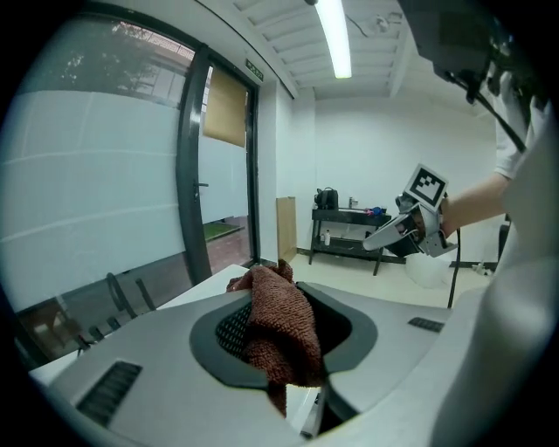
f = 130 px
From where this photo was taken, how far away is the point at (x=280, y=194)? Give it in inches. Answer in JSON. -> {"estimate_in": 62.4}
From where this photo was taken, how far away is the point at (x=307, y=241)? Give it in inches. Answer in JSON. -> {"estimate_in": 80.6}
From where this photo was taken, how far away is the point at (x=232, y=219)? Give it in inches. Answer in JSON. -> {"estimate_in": 53.2}
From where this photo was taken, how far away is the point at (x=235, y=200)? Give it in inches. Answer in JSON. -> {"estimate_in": 53.0}
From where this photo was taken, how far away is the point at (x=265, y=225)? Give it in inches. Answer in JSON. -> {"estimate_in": 64.9}
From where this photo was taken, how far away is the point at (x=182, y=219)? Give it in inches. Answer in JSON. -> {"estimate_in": 34.3}
